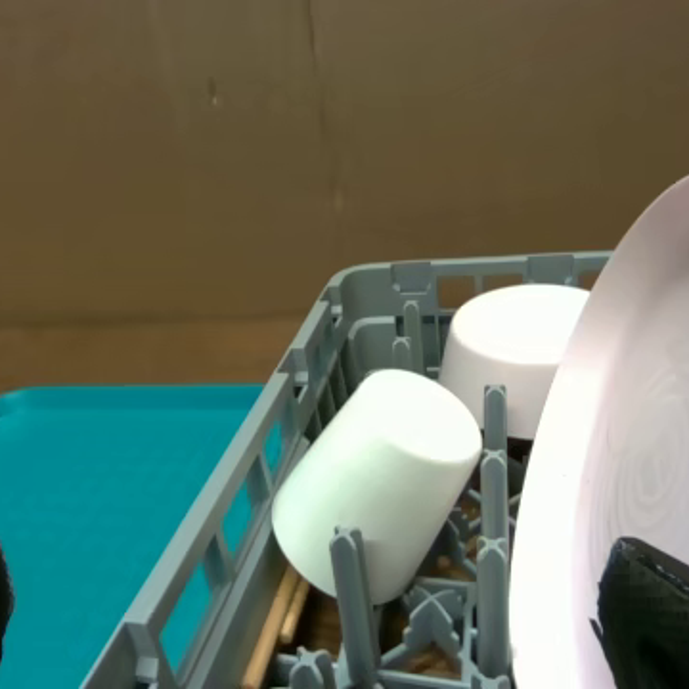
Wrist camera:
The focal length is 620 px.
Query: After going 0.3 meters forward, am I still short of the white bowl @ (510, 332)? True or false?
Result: False
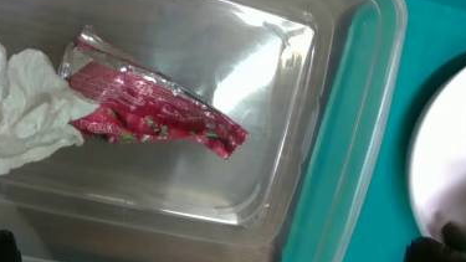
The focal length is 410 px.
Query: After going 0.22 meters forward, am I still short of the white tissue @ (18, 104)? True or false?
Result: False
